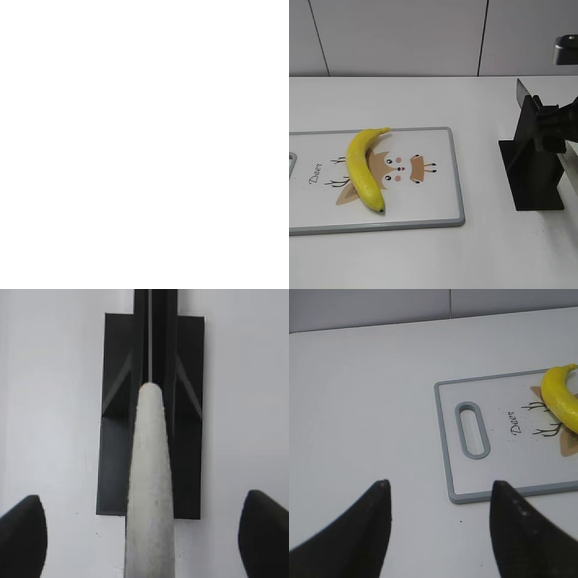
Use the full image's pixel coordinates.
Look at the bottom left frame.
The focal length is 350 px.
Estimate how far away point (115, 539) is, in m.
0.265
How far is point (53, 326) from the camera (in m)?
0.277
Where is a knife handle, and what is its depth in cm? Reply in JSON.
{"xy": [148, 518], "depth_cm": 12.9}
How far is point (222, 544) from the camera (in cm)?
26.5
